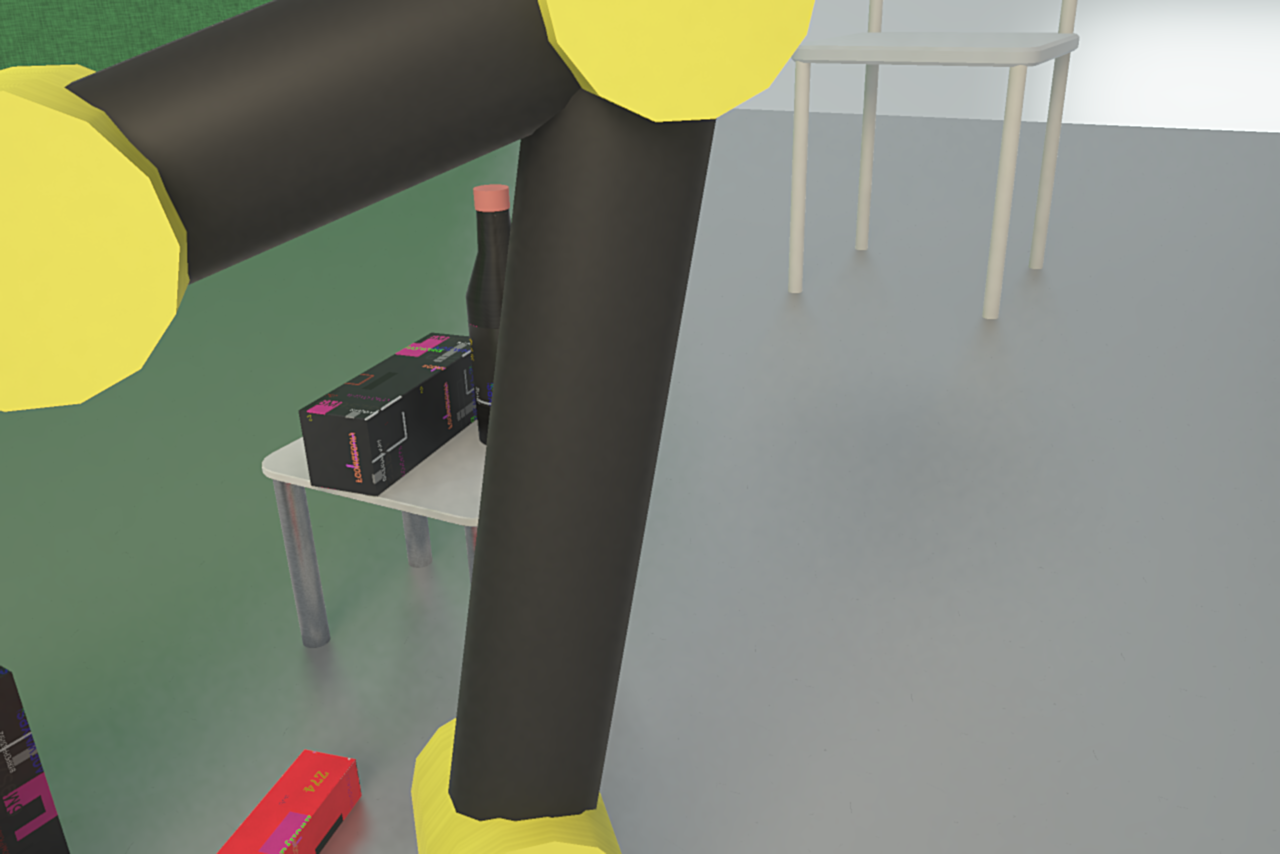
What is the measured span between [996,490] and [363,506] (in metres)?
0.770

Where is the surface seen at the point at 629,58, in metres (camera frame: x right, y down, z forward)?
(-0.004, -0.136, 0.385)

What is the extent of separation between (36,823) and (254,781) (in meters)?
0.154

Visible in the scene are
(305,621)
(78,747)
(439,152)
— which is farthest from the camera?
(305,621)

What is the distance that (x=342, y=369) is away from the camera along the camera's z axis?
172.4 centimetres

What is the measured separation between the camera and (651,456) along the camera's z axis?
487 millimetres

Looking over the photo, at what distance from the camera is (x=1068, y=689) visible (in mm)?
921

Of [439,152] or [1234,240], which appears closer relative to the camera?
[439,152]

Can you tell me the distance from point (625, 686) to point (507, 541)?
492mm

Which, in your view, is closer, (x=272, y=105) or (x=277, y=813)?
(x=272, y=105)

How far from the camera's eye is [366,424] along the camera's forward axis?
84.7 centimetres

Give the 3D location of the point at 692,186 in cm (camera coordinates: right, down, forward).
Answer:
(2.2, -10.1, 43.9)

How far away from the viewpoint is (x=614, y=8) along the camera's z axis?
37.7cm

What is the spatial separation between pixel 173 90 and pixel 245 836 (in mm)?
561

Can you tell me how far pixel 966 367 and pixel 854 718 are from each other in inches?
35.62

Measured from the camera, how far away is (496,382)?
48.1 cm

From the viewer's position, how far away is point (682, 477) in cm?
132.6

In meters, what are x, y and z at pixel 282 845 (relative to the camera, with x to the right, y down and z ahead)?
(-0.249, 0.291, 0.728)

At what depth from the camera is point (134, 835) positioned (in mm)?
791

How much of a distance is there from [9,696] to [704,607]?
601 mm

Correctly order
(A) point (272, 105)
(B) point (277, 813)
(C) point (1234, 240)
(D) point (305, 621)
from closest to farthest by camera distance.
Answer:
(A) point (272, 105) < (B) point (277, 813) < (D) point (305, 621) < (C) point (1234, 240)

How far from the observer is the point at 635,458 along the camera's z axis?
47.5 cm

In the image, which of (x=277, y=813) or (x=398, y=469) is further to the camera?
(x=398, y=469)
